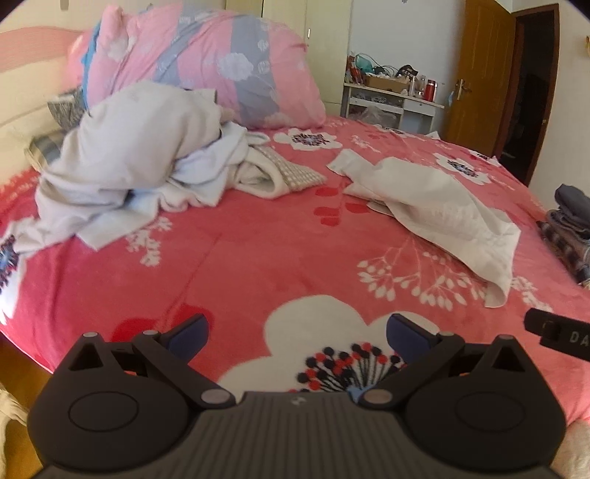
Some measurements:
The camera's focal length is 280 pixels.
At what distance from the camera does the spot at <80, 163> appear?
=> 40.6 cm
dist the spot at <89, 306> to the spot at <303, 233>?
=> 32.1 cm
Give me the depth of the spot at <516, 297>.
=> 31.2 cm
The spot at <433, 43> — depth?
=> 182.9 cm
Distance from the spot at <347, 79> to the spot at <433, 43>?
=> 101.5 cm
Guess how far the spot at <89, 306> is from the lens.
=> 25.6 cm
